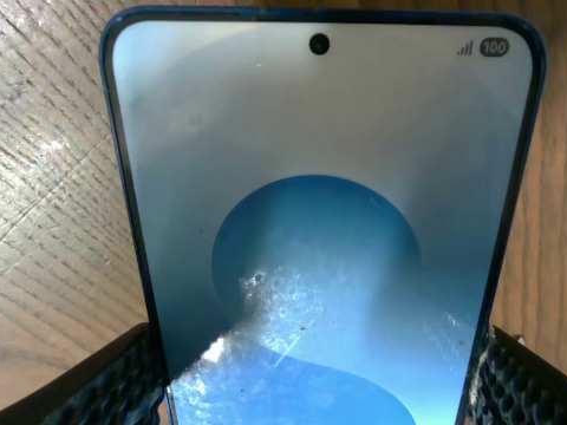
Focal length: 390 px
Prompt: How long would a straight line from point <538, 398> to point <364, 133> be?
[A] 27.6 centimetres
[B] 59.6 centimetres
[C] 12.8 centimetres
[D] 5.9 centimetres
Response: [D]

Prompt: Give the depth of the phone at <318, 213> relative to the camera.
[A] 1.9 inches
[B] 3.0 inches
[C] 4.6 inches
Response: [B]

